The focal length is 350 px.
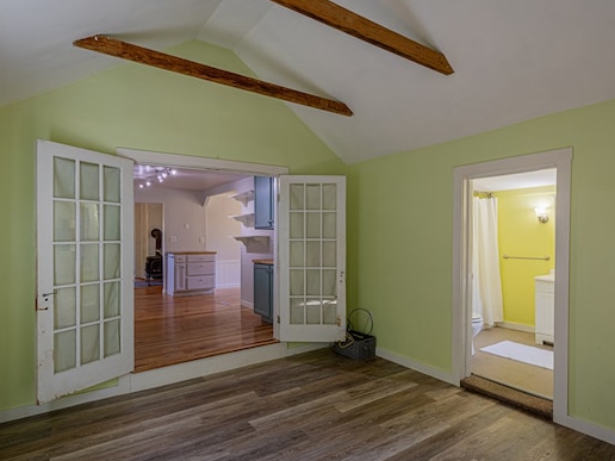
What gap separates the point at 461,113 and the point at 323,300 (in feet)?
8.16

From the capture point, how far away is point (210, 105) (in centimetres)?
378

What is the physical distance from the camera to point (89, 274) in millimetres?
2987

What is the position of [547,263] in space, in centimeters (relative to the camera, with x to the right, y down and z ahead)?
(346, 48, 495)

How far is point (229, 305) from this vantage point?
6.69 metres

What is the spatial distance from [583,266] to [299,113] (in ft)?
10.7

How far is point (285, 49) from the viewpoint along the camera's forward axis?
3513 millimetres

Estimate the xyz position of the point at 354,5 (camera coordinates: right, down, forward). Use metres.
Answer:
(0.36, -1.70, 2.68)

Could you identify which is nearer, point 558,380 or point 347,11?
point 347,11

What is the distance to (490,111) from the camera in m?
2.96

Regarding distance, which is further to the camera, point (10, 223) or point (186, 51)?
point (186, 51)

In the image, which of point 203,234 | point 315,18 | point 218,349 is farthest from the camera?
point 203,234

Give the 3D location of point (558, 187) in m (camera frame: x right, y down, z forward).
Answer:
(1.93, -0.33, 2.65)

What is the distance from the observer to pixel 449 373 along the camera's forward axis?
339 cm

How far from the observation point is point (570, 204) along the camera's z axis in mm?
2584

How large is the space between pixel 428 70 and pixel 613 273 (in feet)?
6.66

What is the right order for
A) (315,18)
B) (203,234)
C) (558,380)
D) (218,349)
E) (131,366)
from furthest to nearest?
(203,234) > (218,349) > (131,366) > (558,380) > (315,18)

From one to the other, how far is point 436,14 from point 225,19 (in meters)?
1.94

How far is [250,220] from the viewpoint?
6.55 metres

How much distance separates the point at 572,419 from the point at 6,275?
4458 millimetres

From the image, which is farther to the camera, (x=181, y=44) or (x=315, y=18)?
(x=181, y=44)

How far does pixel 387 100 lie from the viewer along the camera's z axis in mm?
3411

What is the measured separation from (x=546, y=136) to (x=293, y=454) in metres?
3.02
